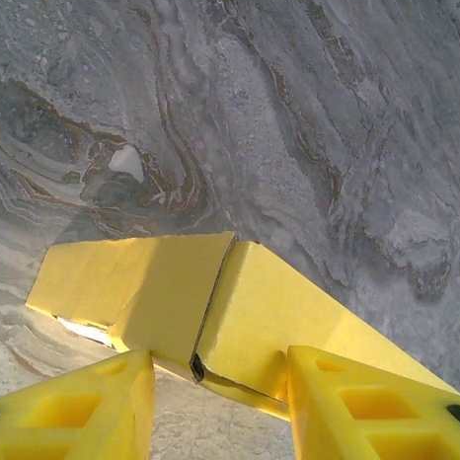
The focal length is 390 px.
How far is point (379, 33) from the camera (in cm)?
41.4
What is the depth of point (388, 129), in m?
0.412
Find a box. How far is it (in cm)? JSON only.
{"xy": [285, 313], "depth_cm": 9.7}
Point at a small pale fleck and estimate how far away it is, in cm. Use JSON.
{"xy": [125, 163], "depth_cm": 21.6}
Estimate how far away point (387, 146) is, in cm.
40.8
